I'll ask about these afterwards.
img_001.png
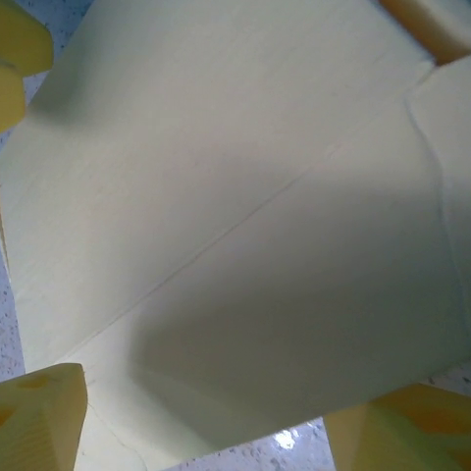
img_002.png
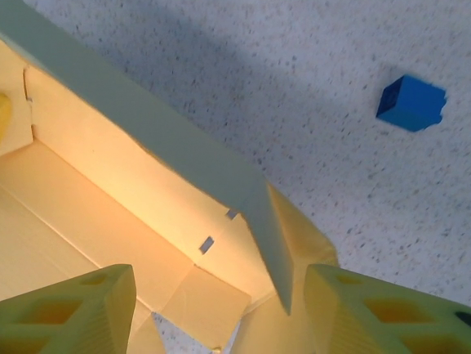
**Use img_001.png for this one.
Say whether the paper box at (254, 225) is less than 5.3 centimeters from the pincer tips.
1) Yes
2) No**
1) Yes

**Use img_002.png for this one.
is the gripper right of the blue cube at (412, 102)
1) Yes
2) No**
2) No

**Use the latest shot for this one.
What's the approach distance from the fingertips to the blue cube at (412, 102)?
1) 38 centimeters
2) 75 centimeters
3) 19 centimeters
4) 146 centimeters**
3) 19 centimeters

